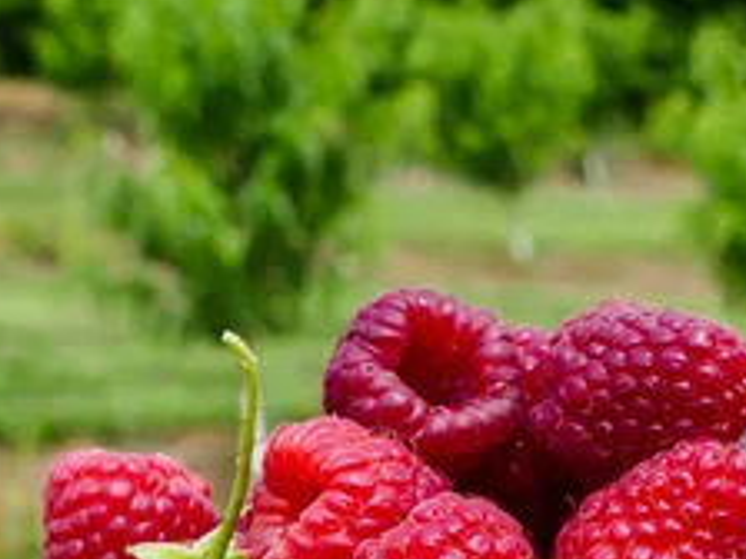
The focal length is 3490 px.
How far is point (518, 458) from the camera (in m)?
0.361
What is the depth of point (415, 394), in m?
0.360
